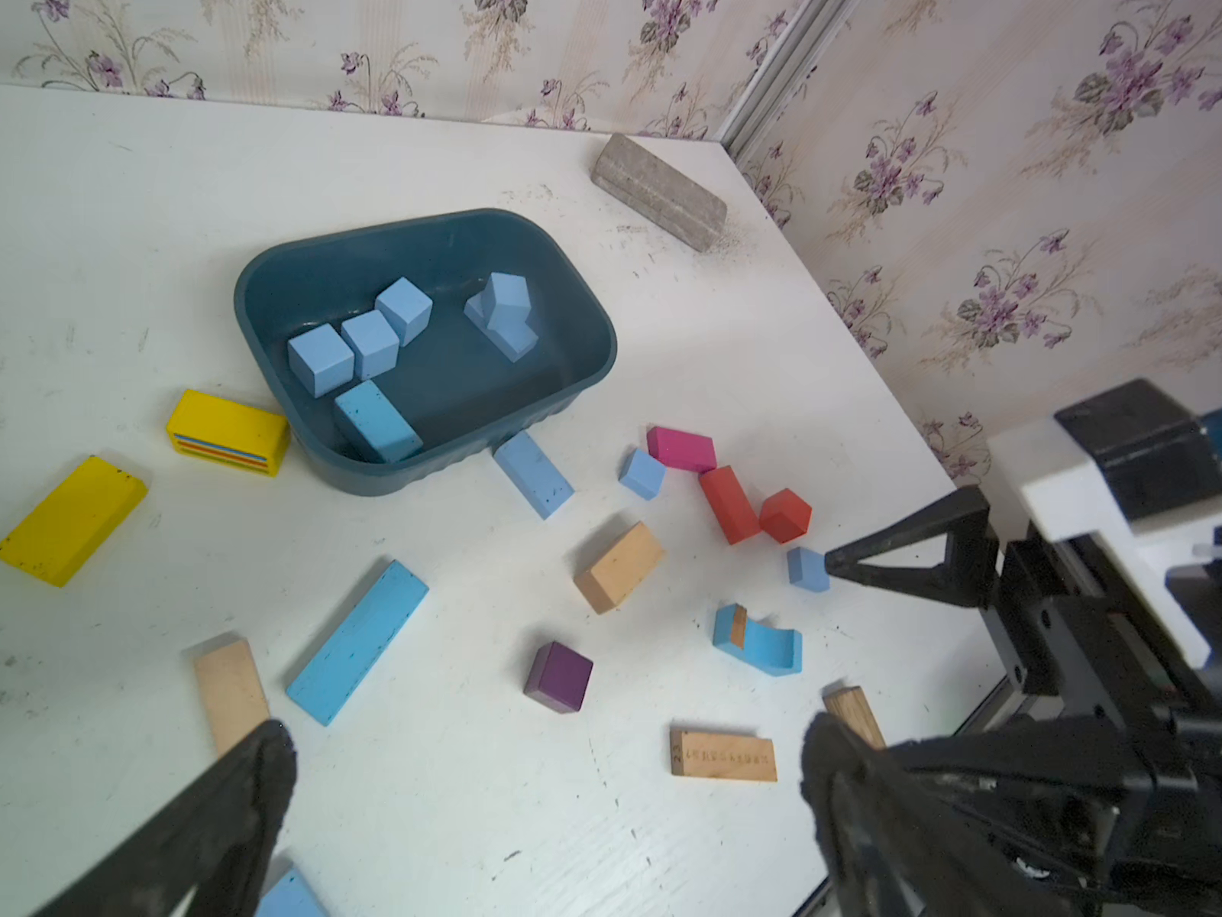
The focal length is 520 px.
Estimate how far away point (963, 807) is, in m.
0.189
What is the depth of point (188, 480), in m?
0.309
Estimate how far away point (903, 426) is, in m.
0.615
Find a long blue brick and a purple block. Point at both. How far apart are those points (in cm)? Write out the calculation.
Long blue brick: pixel (328, 679), depth ≈ 28.0 cm
Purple block: pixel (562, 670), depth ≈ 31.3 cm
Offset in the image plane ≈ 12.8 cm
Depth offset = 31.3 − 28.0 = 3.3 cm
Total distance = √(offset in the image plane² + depth offset²) = √(12.8² + 3.3²) = 13.2 cm
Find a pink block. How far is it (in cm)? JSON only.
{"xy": [684, 450], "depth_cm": 44.7}
